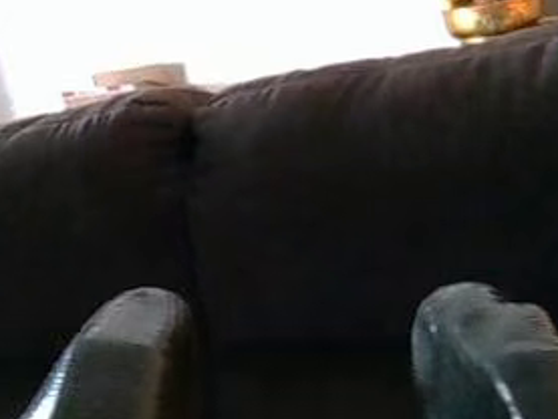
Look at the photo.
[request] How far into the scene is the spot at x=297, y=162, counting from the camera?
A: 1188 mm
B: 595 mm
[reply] B
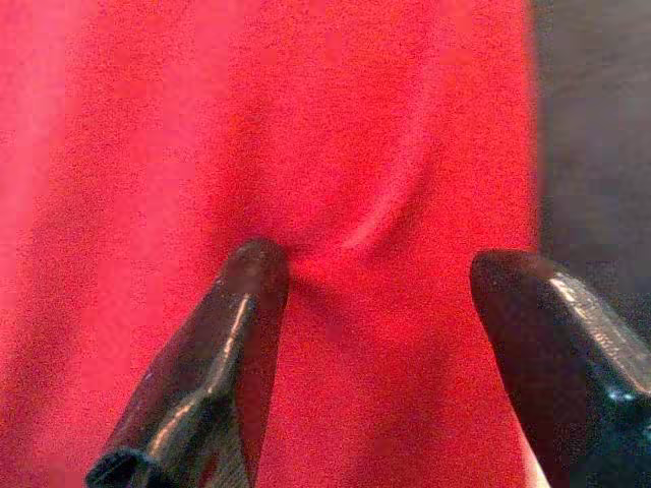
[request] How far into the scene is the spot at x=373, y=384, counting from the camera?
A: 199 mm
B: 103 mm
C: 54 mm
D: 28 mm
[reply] B
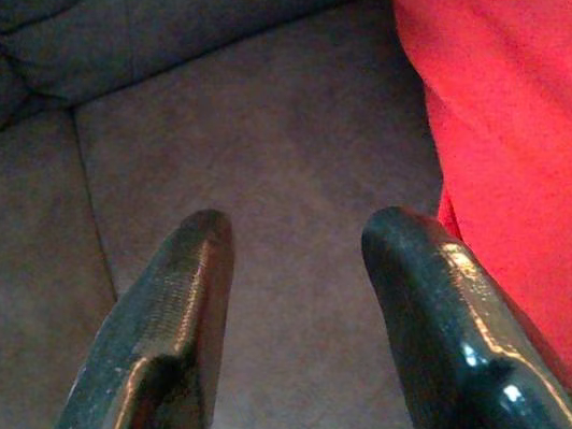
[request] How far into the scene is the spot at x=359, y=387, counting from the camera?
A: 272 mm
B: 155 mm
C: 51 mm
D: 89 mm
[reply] A
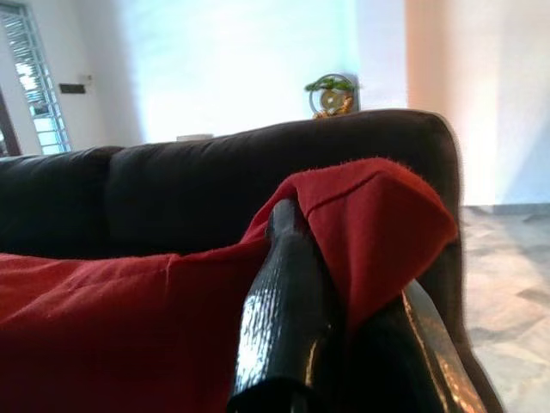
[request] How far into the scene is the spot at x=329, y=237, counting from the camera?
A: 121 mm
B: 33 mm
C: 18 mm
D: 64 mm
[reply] D
